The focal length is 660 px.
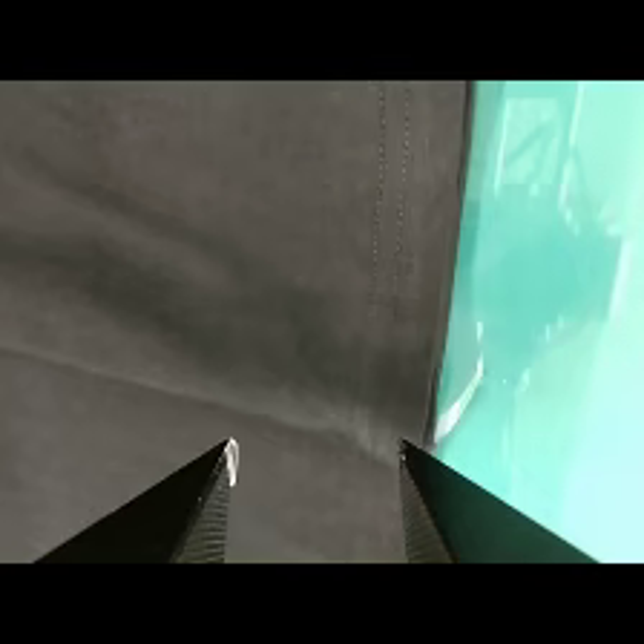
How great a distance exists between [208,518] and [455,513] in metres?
0.050

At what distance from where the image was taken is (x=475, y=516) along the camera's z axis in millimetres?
120

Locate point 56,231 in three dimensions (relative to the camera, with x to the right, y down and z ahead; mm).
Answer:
(-78, -44, 231)

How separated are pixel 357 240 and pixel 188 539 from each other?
113mm

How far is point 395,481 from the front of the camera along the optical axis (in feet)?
0.784

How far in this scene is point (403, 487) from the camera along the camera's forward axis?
15.9cm

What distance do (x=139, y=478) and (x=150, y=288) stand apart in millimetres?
87

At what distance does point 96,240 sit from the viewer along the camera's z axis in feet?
0.749

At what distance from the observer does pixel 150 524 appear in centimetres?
11.7

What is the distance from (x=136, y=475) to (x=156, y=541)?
16.7cm

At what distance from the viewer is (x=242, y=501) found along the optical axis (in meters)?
0.262

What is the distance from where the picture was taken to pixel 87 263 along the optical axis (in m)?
0.233

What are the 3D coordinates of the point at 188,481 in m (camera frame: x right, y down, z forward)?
(-0.019, 0.026, 0.138)

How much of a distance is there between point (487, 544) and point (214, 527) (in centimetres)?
6.0

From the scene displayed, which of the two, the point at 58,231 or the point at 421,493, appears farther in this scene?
the point at 58,231

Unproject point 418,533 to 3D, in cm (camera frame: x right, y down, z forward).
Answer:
(3.1, 3.9, 14.6)

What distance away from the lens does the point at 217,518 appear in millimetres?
145

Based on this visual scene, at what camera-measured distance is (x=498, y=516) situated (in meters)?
0.120

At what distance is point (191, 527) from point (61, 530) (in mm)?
199
